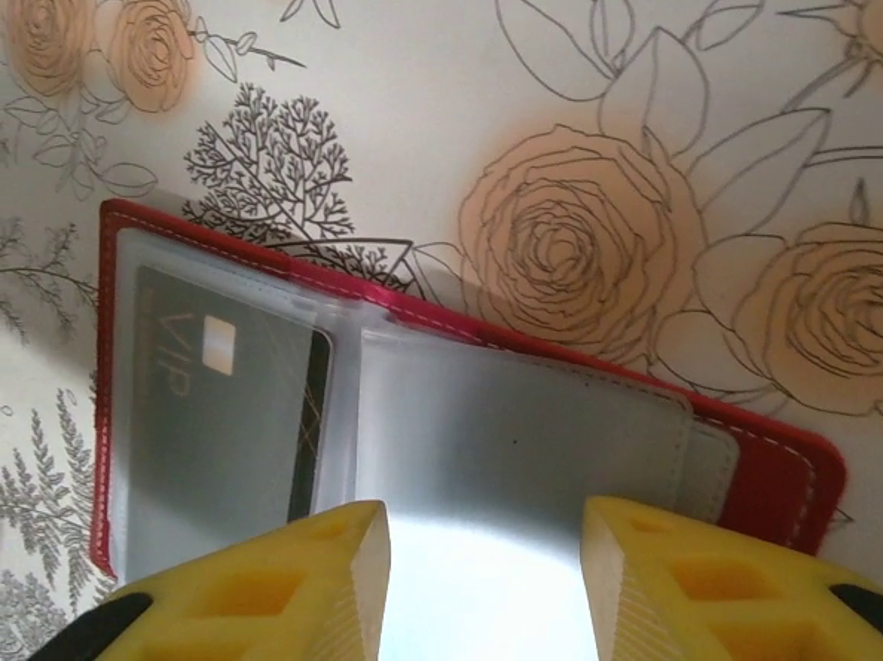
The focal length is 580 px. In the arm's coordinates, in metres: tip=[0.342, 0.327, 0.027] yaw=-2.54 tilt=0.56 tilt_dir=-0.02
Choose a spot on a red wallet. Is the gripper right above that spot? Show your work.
Red wallet: pixel (788, 474)
Spot straight below the gripper: (511, 501)
Gap right in the picture ≈ 0.043 m
Gap up in the picture ≈ 0.011 m
Picture right, in the arm's axes = (cos(yaw), sin(yaw)) = (cos(-2.54), sin(-2.54)) = (-0.824, -0.566)
Picture up, in the arm's axes = (-sin(yaw), cos(yaw)) = (0.566, -0.824)
Move = gap right × picture right + gap up × picture up = 0.043 × (-0.824, -0.566) + 0.011 × (0.566, -0.824) = (-0.029, -0.033) m
New position = tip + move = (0.342, 0.327) + (-0.029, -0.033) = (0.313, 0.294) m
Length of the move = √((-0.029)² + (-0.033)²) = 0.044 m
Lined up (within 0.02 m)? 0.044 ≥ 0.02, so no
